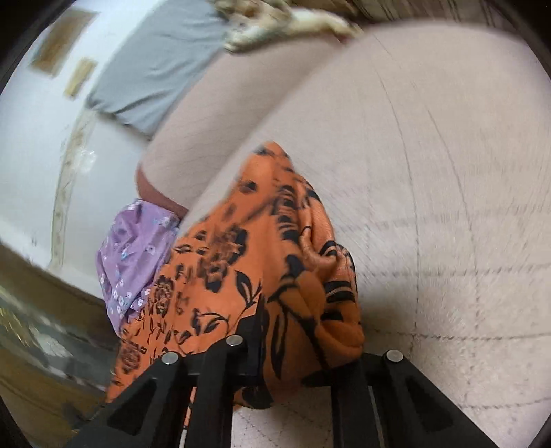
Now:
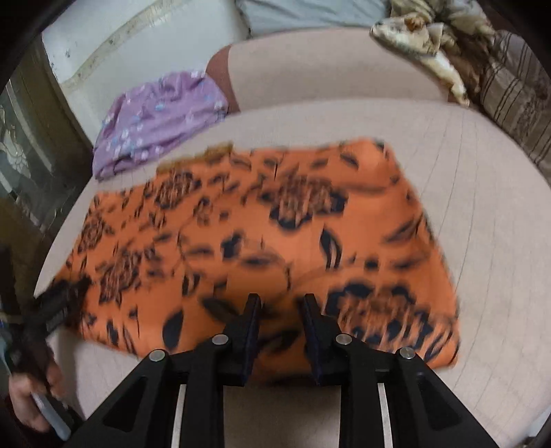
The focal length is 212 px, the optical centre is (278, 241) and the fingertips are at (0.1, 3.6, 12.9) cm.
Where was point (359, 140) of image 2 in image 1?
[247, 162]
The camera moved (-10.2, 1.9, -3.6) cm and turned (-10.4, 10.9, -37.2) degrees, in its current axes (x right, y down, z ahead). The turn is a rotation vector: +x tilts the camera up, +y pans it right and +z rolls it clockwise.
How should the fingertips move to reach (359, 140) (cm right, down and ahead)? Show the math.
Match in image 1: (247, 162)
Lens distortion: too large to triangulate
Depth ≈ 22.0 cm
Right of the camera ≈ 9.6 cm
Down from the camera ≈ -12.2 cm
Offset = (right, down, depth) - fingertips = (9.6, -12.2, 22.0) - (0.1, 3.6, 12.9) = (9.5, -15.8, 9.1) cm
Is that point where the fingertips would close? no
